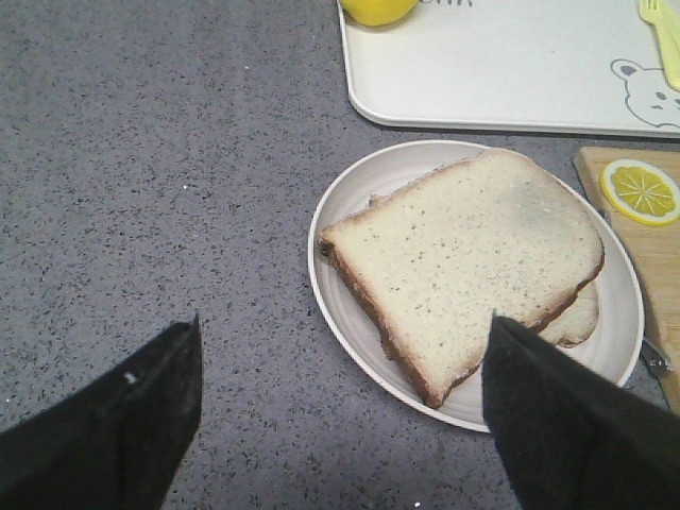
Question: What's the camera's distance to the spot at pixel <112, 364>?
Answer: It's 27.3 cm away.

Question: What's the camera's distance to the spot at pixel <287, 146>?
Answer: It's 38.1 cm away.

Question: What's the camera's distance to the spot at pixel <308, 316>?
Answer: It's 30.3 cm away.

